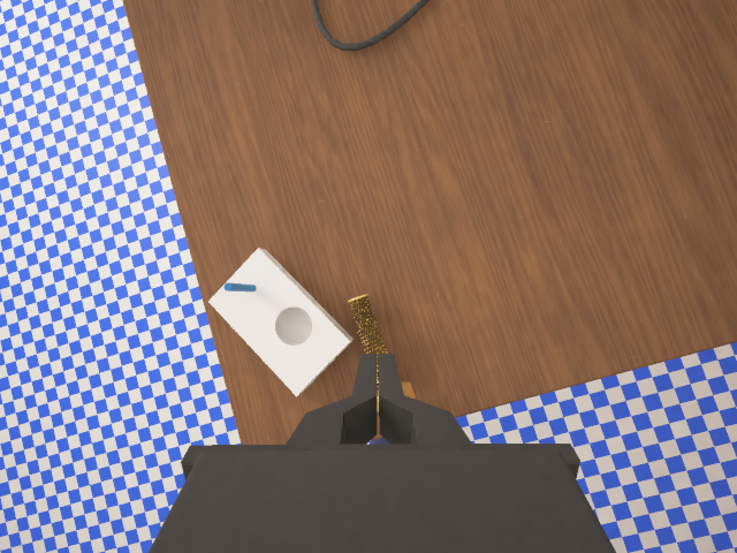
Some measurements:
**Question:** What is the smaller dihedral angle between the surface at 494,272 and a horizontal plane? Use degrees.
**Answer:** around 0 deg

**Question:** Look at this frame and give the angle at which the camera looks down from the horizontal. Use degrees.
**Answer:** around 81 deg

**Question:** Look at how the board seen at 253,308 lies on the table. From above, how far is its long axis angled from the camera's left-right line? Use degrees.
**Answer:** around 44 deg

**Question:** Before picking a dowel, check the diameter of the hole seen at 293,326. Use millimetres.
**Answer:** around 33 millimetres

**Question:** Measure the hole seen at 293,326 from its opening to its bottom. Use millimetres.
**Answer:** around 15 millimetres

